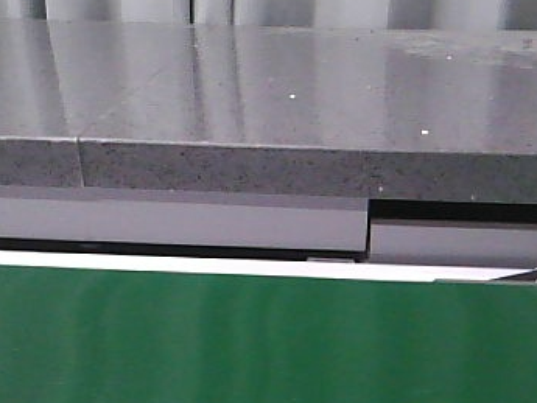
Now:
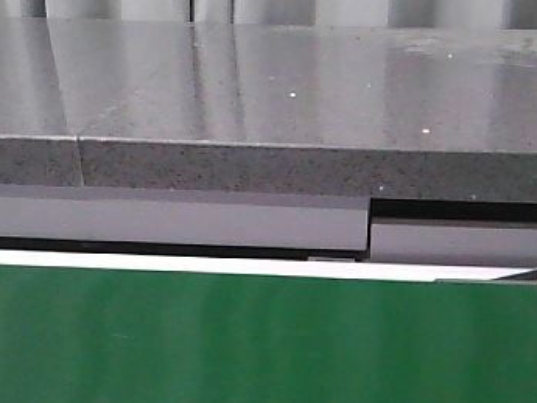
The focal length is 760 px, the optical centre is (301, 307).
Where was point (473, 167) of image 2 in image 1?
[473, 168]
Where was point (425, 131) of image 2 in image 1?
[424, 132]
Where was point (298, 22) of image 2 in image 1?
[297, 24]
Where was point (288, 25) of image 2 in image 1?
[288, 27]
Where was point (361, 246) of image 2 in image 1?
[360, 247]
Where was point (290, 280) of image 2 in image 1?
[289, 281]
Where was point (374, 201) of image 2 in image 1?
[373, 202]
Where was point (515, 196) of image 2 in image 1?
[515, 197]
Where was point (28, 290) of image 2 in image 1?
[28, 290]
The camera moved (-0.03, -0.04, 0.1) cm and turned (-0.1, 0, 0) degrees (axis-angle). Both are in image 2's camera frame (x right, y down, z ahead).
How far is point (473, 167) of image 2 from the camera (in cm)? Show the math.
Same point in image 1: (473, 168)
Lens distortion: small
With the camera's turn undone = (473, 168) rotated by (0.1, 0, 0) degrees = (473, 167)
Parallax in x = 473 − 473 = 0 px, too small to triangulate
Estimated depth ≈ 55.1 cm
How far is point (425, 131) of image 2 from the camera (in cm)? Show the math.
Same point in image 1: (424, 132)
Lens distortion: small
With the camera's turn undone = (424, 132) rotated by (0.1, 0, 0) degrees = (424, 131)
Parallax in x = 424 − 425 = -1 px, too small to triangulate
Estimated depth ≈ 59.4 cm
